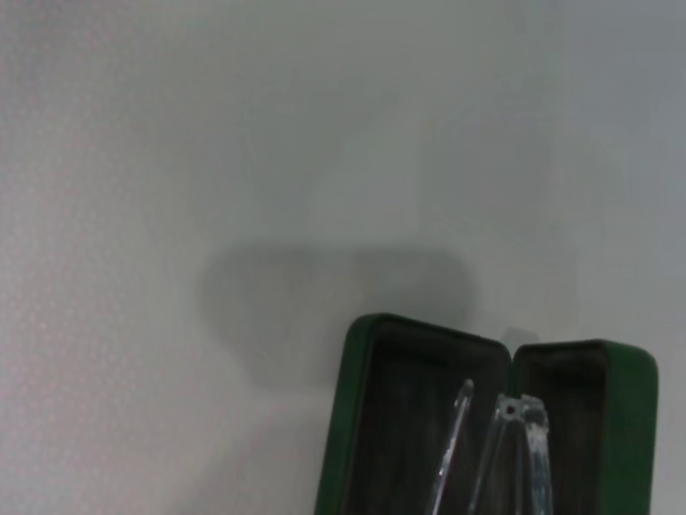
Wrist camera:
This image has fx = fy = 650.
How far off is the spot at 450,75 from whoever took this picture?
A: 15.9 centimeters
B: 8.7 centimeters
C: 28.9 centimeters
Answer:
C
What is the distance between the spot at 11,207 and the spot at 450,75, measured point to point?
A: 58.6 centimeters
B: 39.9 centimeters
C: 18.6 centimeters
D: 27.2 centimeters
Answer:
C
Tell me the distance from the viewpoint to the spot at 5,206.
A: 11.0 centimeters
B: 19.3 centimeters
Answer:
B
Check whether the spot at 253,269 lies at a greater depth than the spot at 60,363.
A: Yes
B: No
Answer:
A
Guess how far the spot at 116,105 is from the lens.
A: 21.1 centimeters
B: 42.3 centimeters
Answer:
A
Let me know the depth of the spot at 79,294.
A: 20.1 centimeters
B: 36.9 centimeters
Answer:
A
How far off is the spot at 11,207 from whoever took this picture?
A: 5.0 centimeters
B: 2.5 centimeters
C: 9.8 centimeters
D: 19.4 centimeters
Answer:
D
